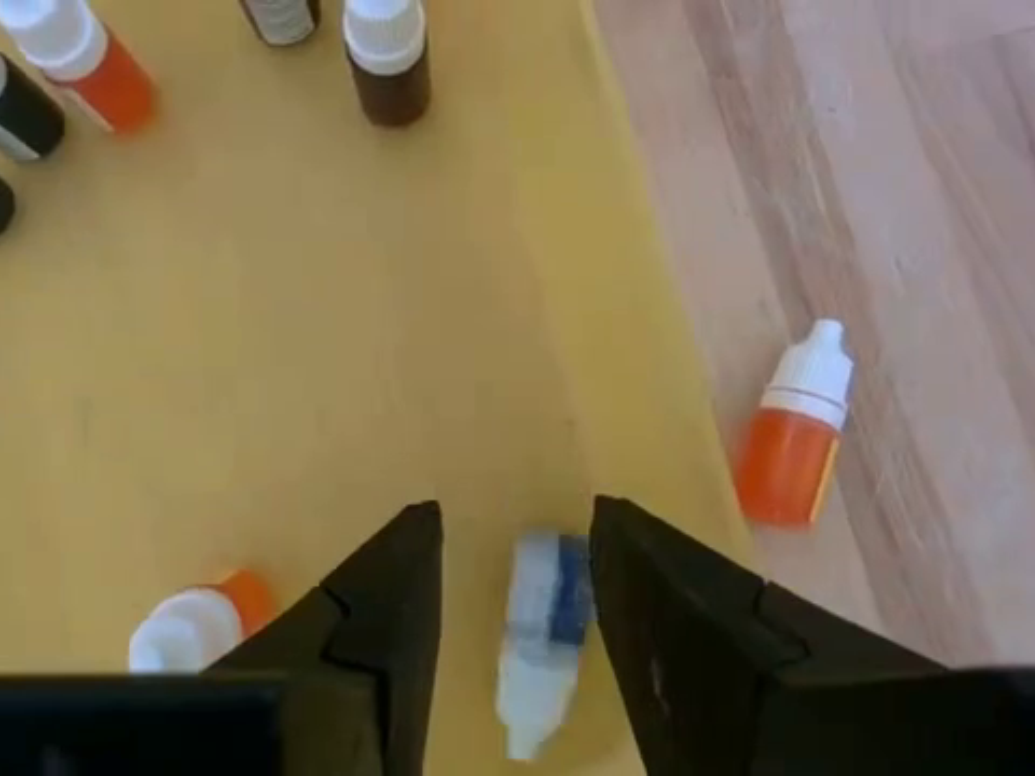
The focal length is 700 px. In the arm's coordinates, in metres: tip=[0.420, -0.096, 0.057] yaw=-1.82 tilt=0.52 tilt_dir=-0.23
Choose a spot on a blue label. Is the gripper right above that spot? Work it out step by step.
Blue label: at (574, 587)
Spot straight below the gripper: (493, 516)
Offset right in the image ≈ 0.016 m
Offset up in the image ≈ -0.014 m
Image right, in the arm's axes = (cos(yaw), sin(yaw)) = (cos(-1.82), sin(-1.82)) = (-0.247, -0.969)
Image up, in the arm's axes = (-sin(yaw), cos(yaw)) = (0.969, -0.247)
Move = offset right × image right + offset up × image up = 0.016 × (-0.247, -0.969) + (-0.014) × (0.969, -0.247) = (-0.018, -0.012) m
Goal = tip + move = (0.420, -0.096) + (-0.018, -0.012) = (0.402, -0.108) m
Length of the move = √((-0.018)² + (-0.012)²) = 0.022 m
Lined up (within 0.02 m)? 0.022 ≥ 0.02, so no
